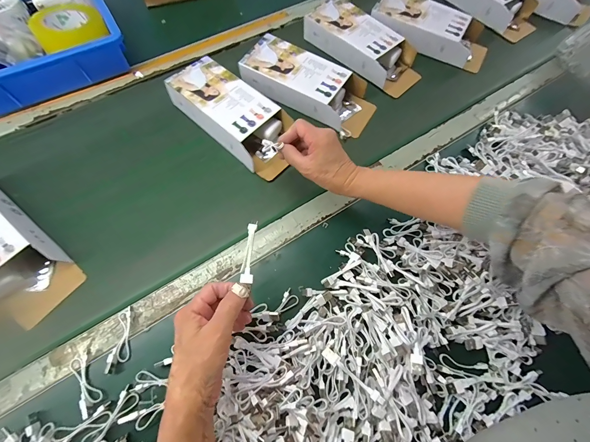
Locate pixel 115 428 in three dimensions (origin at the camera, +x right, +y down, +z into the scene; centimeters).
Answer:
(-21.0, 24.3, 32.6)

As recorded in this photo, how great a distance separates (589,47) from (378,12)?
402mm

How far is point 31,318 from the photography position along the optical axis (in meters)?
0.383

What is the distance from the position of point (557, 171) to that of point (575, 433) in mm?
382

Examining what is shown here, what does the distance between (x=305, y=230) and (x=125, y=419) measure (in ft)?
1.055

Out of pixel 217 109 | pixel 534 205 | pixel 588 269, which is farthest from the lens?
pixel 217 109

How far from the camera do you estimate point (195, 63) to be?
509 millimetres

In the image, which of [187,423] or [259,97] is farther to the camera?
[259,97]

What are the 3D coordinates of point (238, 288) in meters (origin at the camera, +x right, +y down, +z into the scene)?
(-0.059, 0.071, 0.293)

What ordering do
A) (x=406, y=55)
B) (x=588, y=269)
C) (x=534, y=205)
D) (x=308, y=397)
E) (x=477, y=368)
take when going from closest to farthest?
1. (x=588, y=269)
2. (x=534, y=205)
3. (x=308, y=397)
4. (x=477, y=368)
5. (x=406, y=55)

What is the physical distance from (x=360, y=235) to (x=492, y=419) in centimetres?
27.5

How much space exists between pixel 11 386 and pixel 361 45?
29.53 inches

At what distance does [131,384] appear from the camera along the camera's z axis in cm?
34.3

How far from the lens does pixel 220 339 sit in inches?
9.99

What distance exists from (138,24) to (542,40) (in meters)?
0.935

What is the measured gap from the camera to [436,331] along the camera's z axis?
0.371 meters

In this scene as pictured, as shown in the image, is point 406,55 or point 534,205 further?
point 406,55

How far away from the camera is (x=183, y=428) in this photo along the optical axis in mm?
225

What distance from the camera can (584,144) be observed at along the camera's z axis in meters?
0.430

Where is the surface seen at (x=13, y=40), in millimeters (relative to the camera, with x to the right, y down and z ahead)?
(-533, -341, 528)

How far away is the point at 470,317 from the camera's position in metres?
0.371

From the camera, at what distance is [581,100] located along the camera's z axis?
0.580 m
